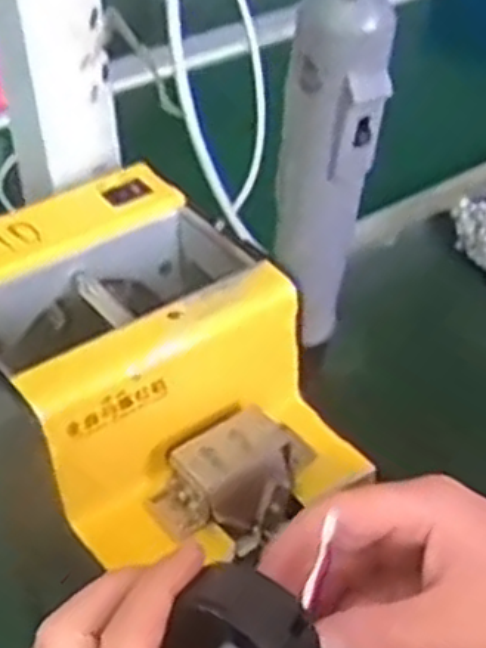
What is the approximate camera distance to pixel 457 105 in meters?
1.425

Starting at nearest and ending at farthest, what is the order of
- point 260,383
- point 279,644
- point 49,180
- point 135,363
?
point 279,644 < point 135,363 < point 260,383 < point 49,180

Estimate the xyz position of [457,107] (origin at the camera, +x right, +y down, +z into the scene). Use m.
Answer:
(0.318, -0.320, 1.427)

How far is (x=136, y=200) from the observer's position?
45.7 centimetres

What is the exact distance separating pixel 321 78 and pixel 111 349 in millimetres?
127

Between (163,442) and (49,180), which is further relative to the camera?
(49,180)

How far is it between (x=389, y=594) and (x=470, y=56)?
1061 millimetres

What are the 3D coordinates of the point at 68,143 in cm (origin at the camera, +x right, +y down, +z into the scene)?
(-8.5, -8.7, 48.7)

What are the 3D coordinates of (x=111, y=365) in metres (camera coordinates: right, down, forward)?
(-0.050, 0.016, 0.372)

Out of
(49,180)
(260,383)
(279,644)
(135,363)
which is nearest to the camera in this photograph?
(279,644)

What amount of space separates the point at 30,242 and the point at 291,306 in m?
0.118

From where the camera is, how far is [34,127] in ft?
1.563

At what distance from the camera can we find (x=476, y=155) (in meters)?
1.502

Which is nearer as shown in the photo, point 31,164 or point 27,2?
point 27,2

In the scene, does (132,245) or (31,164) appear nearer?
(132,245)

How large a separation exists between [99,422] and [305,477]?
0.300 ft

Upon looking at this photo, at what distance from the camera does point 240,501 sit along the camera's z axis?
15.31 inches

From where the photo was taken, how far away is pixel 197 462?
0.381m

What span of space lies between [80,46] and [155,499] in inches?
8.45

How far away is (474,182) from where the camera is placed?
726 mm

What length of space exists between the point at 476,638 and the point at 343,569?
0.066 meters

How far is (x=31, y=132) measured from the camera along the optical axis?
48.1 cm

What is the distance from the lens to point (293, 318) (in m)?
0.415
